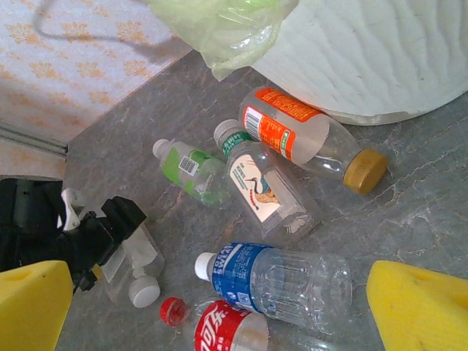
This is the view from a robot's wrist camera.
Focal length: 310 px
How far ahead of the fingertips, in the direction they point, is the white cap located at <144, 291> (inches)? 9.3 inches
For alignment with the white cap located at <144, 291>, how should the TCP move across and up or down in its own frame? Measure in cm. 10.4 centimetres to the left, 28.1 centimetres down
